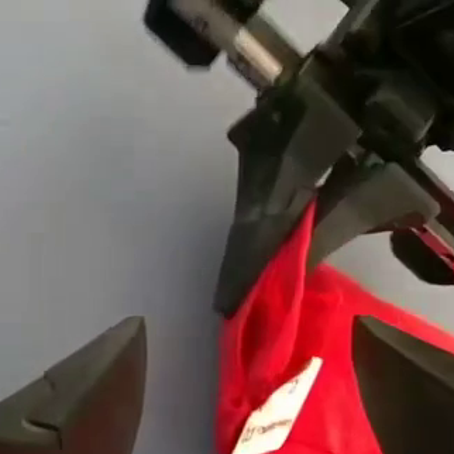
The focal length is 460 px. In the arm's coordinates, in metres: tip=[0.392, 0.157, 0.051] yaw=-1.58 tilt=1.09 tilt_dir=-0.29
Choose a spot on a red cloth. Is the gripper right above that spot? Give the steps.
Red cloth: at (284, 306)
Spot straight below the gripper: (148, 405)
Error right in the picture ~ 0.021 m
Error up in the picture ~ 0.019 m
Picture right, in the arm's axes = (cos(yaw), sin(yaw)) = (cos(-1.58), sin(-1.58)) = (-0.009, -1.000)
Picture up, in the arm's axes = (-sin(yaw), cos(yaw)) = (1.000, -0.009)
Move = error right * picture right + error up * picture up = 0.021 * (-0.009, -1.000) + 0.019 * (1.000, -0.009) = (0.019, -0.021) m
New position = tip + move = (0.392, 0.157) + (0.019, -0.021) = (0.411, 0.136) m
Distance to move = sqrt(0.019**2 + (-0.021)**2) = 0.028 m
Lined up (within 0.02 m)? 0.028 >= 0.02, so no
